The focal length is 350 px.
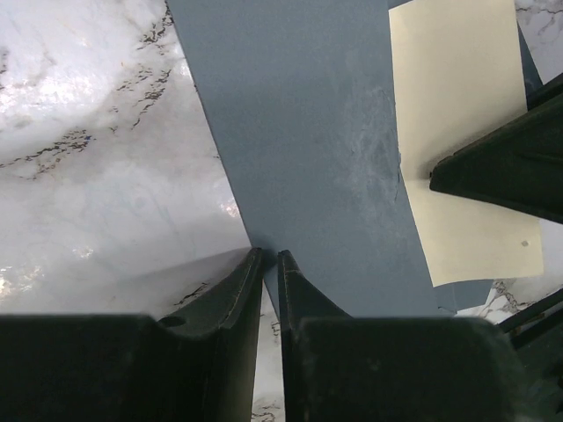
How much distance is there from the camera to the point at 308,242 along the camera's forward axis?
160mm

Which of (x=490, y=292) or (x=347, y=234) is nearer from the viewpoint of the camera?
(x=347, y=234)

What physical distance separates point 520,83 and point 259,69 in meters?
0.119

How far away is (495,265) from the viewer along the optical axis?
0.187 metres

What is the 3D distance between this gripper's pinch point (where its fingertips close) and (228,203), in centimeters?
3.0

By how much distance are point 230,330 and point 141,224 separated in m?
0.075

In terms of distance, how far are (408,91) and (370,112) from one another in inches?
0.91

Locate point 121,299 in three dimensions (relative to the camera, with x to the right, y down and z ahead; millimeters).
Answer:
(-63, 33, 133)

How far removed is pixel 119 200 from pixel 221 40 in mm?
70

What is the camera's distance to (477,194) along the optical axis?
0.155 meters

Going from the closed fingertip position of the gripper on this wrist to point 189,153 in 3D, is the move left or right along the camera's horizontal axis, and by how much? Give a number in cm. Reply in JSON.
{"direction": "left", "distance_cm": 3.0}

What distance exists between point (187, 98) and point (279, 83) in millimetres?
37

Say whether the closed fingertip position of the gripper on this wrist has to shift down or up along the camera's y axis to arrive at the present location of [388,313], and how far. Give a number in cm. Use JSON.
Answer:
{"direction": "down", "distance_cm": 3.6}

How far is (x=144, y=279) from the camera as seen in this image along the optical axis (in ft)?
0.442

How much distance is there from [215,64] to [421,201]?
12.2cm

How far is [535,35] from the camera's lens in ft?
0.637

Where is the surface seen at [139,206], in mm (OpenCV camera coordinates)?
(-54, -3, 128)

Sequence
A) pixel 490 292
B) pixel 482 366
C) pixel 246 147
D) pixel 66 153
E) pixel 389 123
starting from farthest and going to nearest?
1. pixel 490 292
2. pixel 389 123
3. pixel 246 147
4. pixel 66 153
5. pixel 482 366

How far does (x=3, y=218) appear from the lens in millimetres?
112

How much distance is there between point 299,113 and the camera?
0.145 metres

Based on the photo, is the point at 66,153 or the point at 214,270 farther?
the point at 214,270

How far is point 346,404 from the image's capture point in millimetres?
29

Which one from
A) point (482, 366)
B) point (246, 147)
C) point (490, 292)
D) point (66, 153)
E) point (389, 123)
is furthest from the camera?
point (490, 292)

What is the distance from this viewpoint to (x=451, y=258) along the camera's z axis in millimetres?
196

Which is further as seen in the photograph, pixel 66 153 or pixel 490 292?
pixel 490 292

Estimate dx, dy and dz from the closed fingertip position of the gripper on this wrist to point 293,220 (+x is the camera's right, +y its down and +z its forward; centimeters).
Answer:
(1.1, -1.7, 0.6)

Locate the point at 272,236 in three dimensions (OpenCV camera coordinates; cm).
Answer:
(-0.5, 0.9, 15.2)
